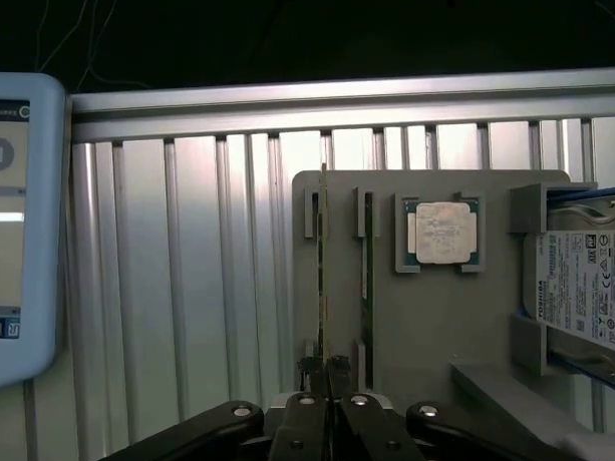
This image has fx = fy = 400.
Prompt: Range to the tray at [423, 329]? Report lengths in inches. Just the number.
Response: 11.3

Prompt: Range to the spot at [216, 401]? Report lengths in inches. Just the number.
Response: 11.6

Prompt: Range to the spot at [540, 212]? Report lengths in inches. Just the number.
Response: 10.0

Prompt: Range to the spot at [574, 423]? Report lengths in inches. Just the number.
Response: 7.3

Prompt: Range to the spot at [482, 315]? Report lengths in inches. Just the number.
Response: 11.4

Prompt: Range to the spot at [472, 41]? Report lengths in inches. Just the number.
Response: 45.1

